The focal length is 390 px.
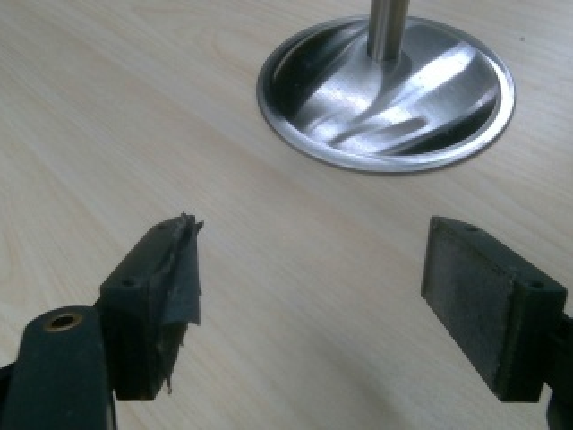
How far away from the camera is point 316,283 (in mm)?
166

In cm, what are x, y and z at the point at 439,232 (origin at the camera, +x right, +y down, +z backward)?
(3.7, 0.4, -9.6)

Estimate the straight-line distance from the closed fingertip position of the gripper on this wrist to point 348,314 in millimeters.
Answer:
59

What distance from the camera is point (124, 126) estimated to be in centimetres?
23.0

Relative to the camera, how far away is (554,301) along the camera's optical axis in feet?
0.22

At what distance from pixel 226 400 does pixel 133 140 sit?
6.01 inches

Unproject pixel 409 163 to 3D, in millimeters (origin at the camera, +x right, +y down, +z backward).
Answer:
(61, -26, -196)

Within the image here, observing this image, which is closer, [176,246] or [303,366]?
[176,246]

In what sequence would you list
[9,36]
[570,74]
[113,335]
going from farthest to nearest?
[9,36] → [570,74] → [113,335]

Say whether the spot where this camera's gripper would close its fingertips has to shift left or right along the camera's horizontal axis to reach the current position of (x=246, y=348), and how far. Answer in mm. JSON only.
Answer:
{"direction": "left", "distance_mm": 21}

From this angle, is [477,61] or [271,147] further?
[477,61]

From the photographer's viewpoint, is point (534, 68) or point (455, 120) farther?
point (534, 68)

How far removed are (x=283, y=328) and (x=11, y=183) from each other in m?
0.17

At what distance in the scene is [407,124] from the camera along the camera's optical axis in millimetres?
211

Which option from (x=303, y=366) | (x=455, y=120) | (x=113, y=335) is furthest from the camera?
(x=455, y=120)

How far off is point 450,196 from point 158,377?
0.16 m

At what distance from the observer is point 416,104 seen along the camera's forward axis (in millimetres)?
218

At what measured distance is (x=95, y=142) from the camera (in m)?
0.22

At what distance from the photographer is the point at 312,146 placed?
0.681 feet

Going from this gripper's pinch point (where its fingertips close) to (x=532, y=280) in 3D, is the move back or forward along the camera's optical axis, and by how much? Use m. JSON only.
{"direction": "back", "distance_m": 0.042}

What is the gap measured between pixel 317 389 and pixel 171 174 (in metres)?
0.13

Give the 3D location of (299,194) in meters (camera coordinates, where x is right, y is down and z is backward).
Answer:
(0.006, -0.010, -0.193)

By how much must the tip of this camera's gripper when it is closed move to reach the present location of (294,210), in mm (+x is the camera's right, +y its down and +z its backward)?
(-2, -9, -75)

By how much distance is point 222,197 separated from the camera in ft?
0.64

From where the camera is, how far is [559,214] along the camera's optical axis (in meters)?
0.18

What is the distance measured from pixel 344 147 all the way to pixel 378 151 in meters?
0.02

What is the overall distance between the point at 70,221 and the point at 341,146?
5.65 inches
